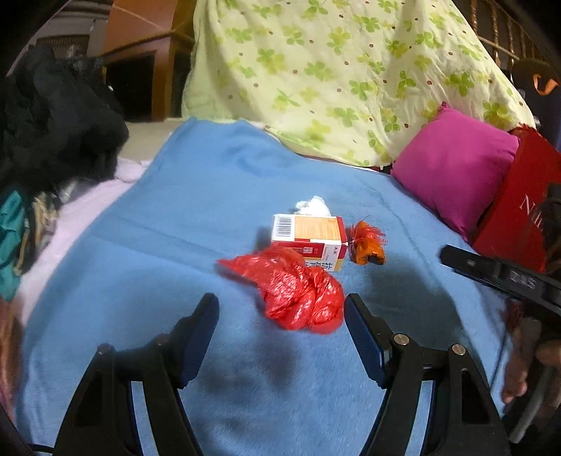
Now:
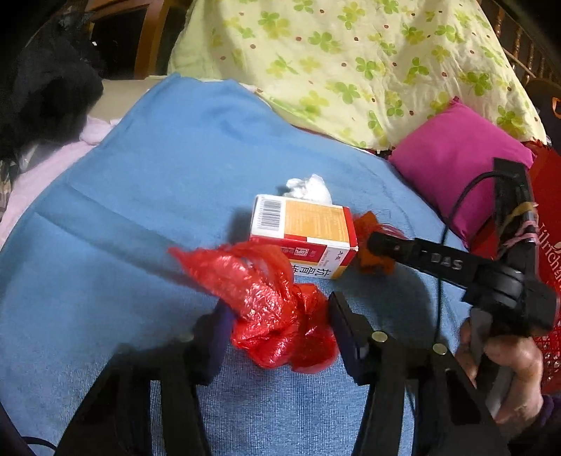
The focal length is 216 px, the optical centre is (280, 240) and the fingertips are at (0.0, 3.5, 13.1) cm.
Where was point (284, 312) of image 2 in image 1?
[299, 287]
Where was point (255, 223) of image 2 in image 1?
[274, 233]
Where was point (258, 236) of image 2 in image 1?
[277, 241]
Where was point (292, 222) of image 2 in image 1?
[299, 230]
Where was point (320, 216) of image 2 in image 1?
[319, 224]
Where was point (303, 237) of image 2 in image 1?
[307, 239]
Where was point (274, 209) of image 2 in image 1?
[286, 223]
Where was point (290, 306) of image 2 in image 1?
[303, 283]
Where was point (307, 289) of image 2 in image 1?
[316, 269]
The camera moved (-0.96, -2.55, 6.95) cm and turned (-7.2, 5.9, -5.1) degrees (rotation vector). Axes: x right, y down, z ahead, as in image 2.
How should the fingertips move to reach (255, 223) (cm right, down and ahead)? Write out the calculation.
Match in image 1: (274, 233)
Lens distortion: small
Without the rotation = (274, 233) rotated by (7.2, -5.9, 5.1) degrees = (253, 204)
Parallax in y = 204 - 223 = -19 px
Pixels from centre = 204 - 240 = -36 px
Depth = (focal length × move down - pixels from centre × move ahead) / parallax = (216 × (-2.55) - (-36) × 6.95) / (-19) = (-550.8 - (-250.2)) / (-19) = -300.6 / (-19) = 15.8 cm
Right of the camera = (x - centre x) × depth / focal length = (255 - 280) × 15.8 / 216 = -1.8 cm
Down from the camera = (y - centre y) × depth / focal length = (223 - 240) × 15.8 / 216 = -1.2 cm
Offset = (right, down, depth) - fingertips = (-1.8, -1.2, 15.8) - (0.0, 3.5, 13.1) = (-1.8, -4.7, 2.7) cm
Between the fingers? no
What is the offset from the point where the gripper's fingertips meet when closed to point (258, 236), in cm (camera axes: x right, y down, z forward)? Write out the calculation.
Match in image 1: (277, 241)
Lens distortion: small
Without the rotation = (277, 241) rotated by (7.2, -5.9, 5.1) degrees = (256, 212)
Parallax in y = 212 - 236 = -24 px
Pixels from centre = 212 - 240 = -28 px
Depth = (focal length × move down - pixels from centre × move ahead) / parallax = (216 × (-2.55) - (-28) × 6.95) / (-24) = (-550.8 - (-194.6)) / (-24) = -356.2 / (-24) = 14.8 cm
Right of the camera = (x - centre x) × depth / focal length = (258 - 280) × 14.8 / 216 = -1.5 cm
Down from the camera = (y - centre y) × depth / focal length = (236 - 240) × 14.8 / 216 = -0.3 cm
Offset = (right, down, depth) - fingertips = (-1.5, -0.3, 14.8) - (0.0, 3.5, 13.1) = (-1.5, -3.8, 1.7) cm
Between the fingers? no
